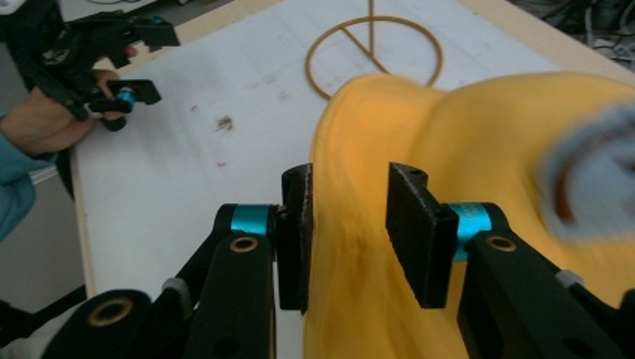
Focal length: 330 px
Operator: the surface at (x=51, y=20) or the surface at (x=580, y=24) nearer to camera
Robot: the surface at (x=51, y=20)
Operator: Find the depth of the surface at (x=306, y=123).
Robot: 0.352 meters
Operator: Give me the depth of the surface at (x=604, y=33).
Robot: 1.153 meters
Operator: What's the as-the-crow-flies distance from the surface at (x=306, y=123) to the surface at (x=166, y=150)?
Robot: 0.159 meters
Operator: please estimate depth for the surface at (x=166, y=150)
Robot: 0.363 meters
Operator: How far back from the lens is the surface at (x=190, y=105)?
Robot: 0.395 meters
